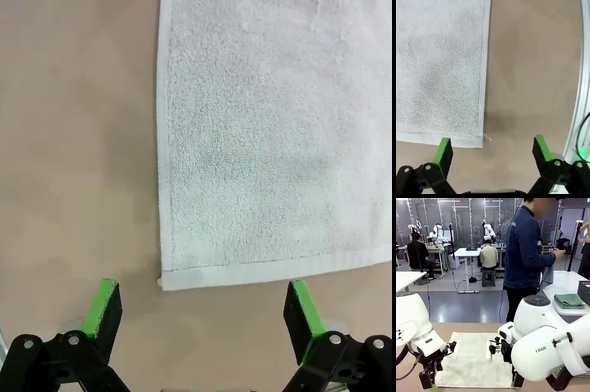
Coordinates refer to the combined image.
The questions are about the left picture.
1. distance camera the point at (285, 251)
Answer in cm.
~20.0 centimetres
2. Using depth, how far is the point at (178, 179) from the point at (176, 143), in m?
~0.022 metres
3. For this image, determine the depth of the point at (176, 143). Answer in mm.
~172 millimetres
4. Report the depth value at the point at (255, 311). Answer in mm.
~210 millimetres
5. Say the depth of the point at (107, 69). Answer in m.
~0.156 metres
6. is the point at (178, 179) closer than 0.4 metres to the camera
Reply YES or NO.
YES
